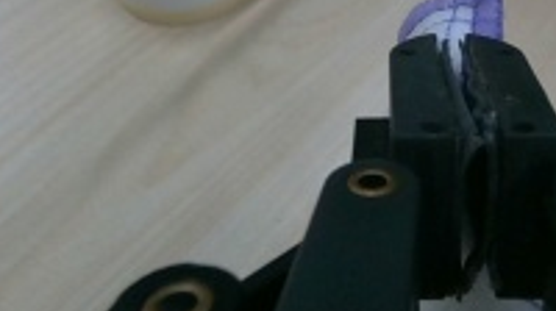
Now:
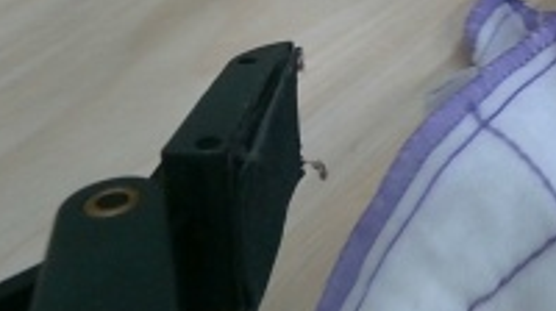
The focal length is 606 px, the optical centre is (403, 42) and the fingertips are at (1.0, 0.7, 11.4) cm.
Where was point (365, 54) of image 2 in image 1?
[282, 139]
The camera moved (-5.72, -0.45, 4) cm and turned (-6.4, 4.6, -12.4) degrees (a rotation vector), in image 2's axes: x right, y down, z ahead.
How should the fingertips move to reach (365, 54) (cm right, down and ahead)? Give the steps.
Match in image 1: (282, 139)
Lens distortion: small
With the camera's turn undone = (282, 139) rotated by (6.4, -4.6, 12.4) degrees = (221, 39)
Shift in x = 221 - 365 = -144 px
Pixels from centre = 221 - 403 = -182 px
Depth = (focal length * move right - pixels from centre * move ahead) / shift = (606 * (-5.72) - (-182) * 4) / (-144) = (-3466.32 - (-728)) / (-144) = -2738.32 / (-144) = 19.0 cm
Right of the camera = (x - centre x) * depth / focal length = (365 - 403) * 19.0 / 606 = -1.2 cm
Down from the camera = (y - centre y) * depth / focal length = (54 - 42) * 19.0 / 606 = 0.4 cm
Offset = (right, down, depth) - fingertips = (-1.2, 0.4, 19.0) - (1.0, 0.7, 11.4) = (-2.2, -0.3, 7.6) cm
Is that point where the fingertips would close? no
